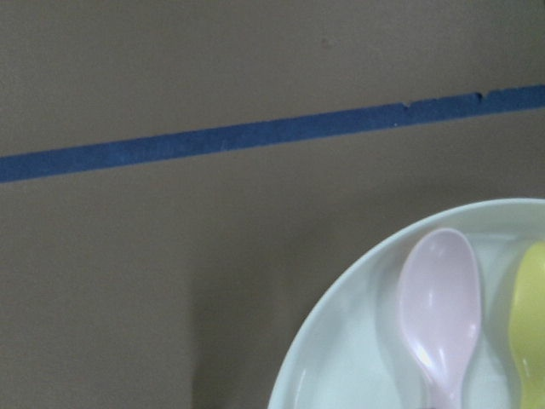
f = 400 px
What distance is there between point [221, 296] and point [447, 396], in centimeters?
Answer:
9.2 centimeters
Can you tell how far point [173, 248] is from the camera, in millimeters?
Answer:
152 millimeters
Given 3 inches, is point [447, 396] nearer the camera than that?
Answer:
no
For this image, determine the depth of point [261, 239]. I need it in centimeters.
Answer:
15.5 centimeters
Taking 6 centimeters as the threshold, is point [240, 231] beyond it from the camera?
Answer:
yes
